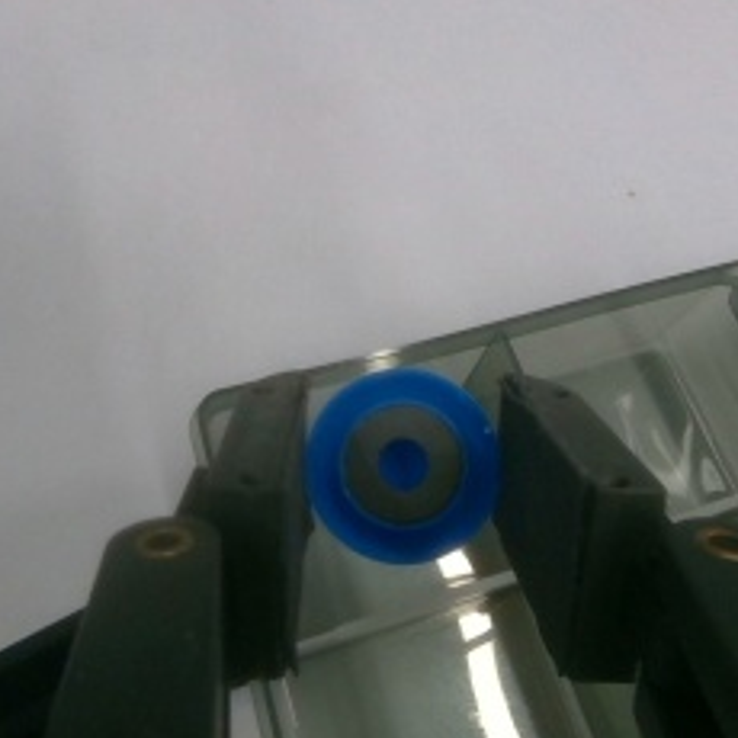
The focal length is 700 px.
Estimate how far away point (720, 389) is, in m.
0.186
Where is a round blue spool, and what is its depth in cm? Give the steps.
Position in the image: (389, 540)
Endpoints: (404, 370), (404, 563)
Span in pixels = 563 - 370 = 193 px
Physical span ≈ 2.5 cm
Distance from the camera = focal length * physical span / span in pixels = 700 * 2.5 / 193 = 9.1 cm
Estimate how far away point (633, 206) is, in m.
0.215
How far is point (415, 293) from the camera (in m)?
0.197
